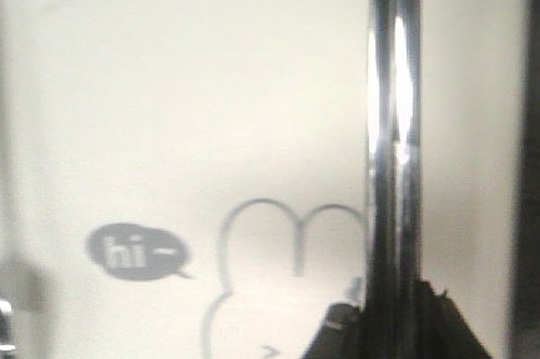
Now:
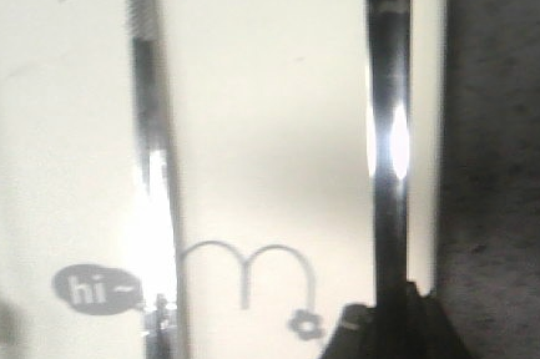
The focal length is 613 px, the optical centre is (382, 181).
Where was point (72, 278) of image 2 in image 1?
[109, 239]
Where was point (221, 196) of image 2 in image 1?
[275, 149]
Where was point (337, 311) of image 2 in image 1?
hidden
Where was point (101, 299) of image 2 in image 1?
[140, 263]
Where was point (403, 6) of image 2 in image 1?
moved
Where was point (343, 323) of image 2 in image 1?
on the gripper
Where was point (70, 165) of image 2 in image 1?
[109, 113]
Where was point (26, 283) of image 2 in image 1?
[57, 244]
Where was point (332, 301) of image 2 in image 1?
hidden
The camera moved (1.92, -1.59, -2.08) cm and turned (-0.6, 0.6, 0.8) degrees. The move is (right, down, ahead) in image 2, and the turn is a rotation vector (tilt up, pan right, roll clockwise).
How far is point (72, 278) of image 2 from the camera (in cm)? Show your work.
Match in image 1: (109, 239)
Lens distortion: small
Corrected for the turn = (109, 239) rotated by (0.6, -0.6, -0.8) degrees = (102, 237)
Disparity in y = 237 - 278 = -41 px
Pixels from centre = 237 - 181 = 56 px
Depth = (focal length × move down - pixels from centre × move ahead) / disparity = (613 × (-1.59) - 56 × (-2.08)) / (-41) = (-974.67 - (-116.48)) / (-41) = -858.19 / (-41) = 20.9 cm
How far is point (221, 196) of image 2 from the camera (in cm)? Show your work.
Match in image 1: (275, 149)
Lens distortion: small
Corrected for the turn = (275, 149) rotated by (0.6, -0.6, -0.8) degrees = (268, 144)
Disparity in y = 144 - 196 = -52 px
Pixels from centre = 144 - 181 = -37 px
Depth = (focal length × move down - pixels from centre × move ahead) / disparity = (613 × (-1.59) - (-37) × (-2.08)) / (-52) = (-974.67 - 76.96) / (-52) = -1051.63 / (-52) = 20.2 cm
